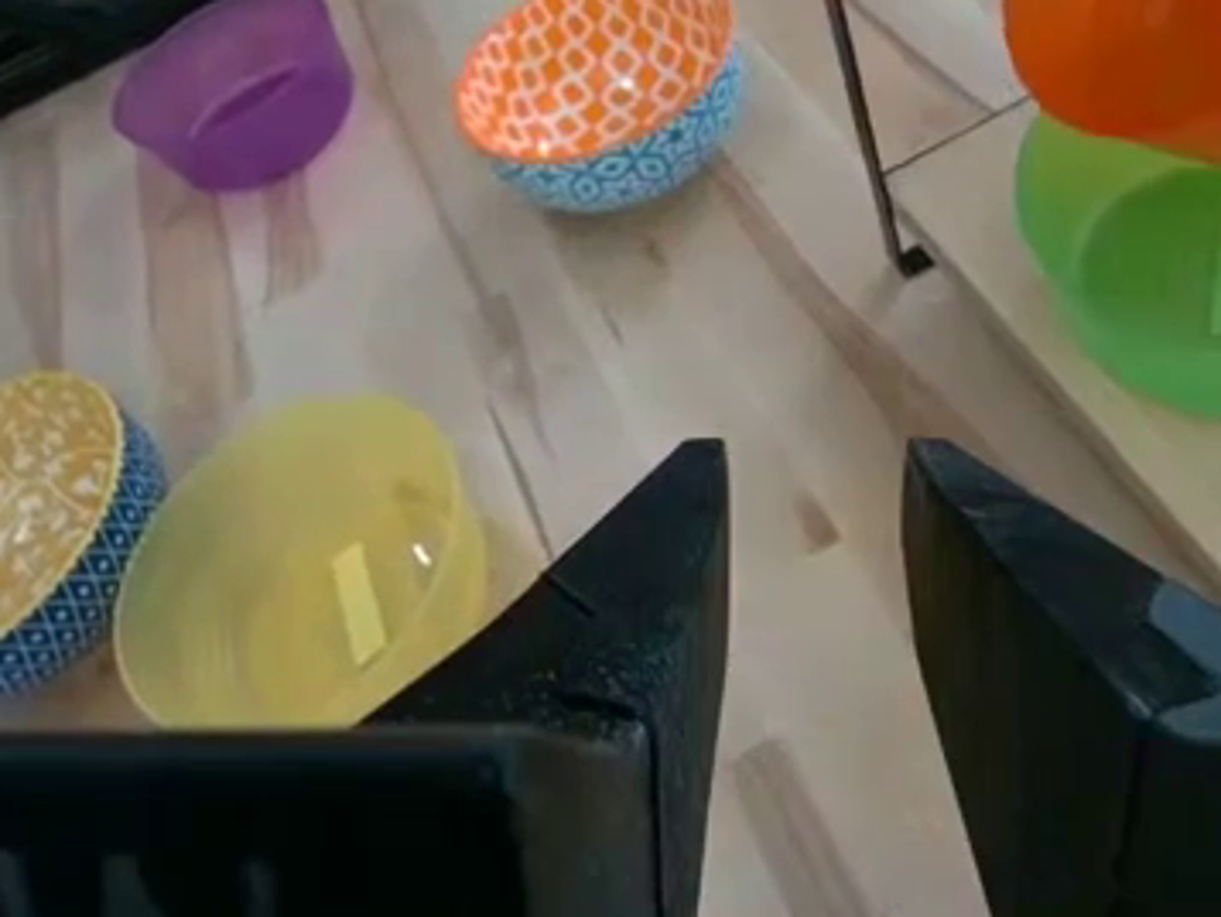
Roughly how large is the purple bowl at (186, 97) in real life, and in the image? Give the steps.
Real span ≈ 11.1 cm
Edges: (126, 136), (340, 55)
Apparent span = √((340 − 126)² + (136 − 55)²) = 229 px
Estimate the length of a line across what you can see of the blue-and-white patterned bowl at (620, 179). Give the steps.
Real span ≈ 9.0 cm
Edges: (533, 200), (740, 102)
Apparent span = √((740 − 533)² + (200 − 102)²) = 229 px
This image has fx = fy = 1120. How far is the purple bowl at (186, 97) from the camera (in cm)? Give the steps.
Depth = focal length × real span / apparent span = 1120 × 11.1 / 229 = 54.3 cm
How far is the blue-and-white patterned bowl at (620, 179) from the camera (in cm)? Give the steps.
Depth = focal length × real span / apparent span = 1120 × 9.0 / 229 = 44.0 cm
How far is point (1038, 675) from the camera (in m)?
0.074
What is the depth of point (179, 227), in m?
0.552
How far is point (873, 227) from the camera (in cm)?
42.7
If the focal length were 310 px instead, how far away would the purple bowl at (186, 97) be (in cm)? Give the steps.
Depth = focal length × real span / apparent span = 310 × 11.1 / 229 = 15.0 cm
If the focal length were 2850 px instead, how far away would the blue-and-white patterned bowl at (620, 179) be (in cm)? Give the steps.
Depth = focal length × real span / apparent span = 2850 × 9.0 / 229 = 112.0 cm
